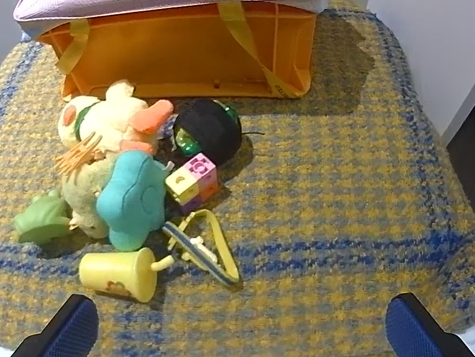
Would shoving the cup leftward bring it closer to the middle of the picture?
no
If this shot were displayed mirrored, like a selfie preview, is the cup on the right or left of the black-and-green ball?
right
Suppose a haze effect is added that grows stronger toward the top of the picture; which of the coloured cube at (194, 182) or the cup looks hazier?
the coloured cube
